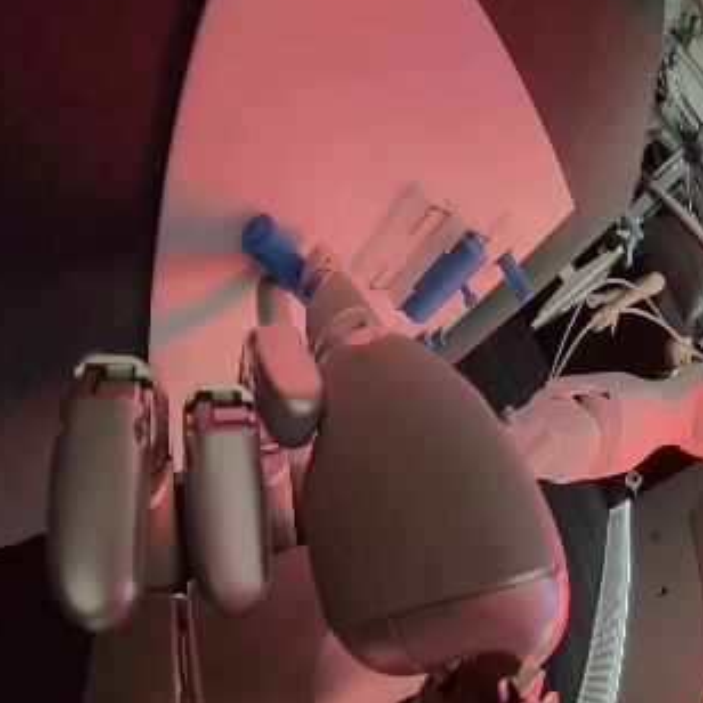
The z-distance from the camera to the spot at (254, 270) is 133 mm.
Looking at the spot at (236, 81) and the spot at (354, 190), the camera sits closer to the spot at (236, 81).
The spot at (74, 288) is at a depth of 85 mm.
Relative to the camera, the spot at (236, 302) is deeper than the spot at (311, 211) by 21 mm.
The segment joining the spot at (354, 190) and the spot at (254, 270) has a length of 53 mm.
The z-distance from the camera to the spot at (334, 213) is 131 mm.
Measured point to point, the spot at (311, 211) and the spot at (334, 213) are 13 mm apart.
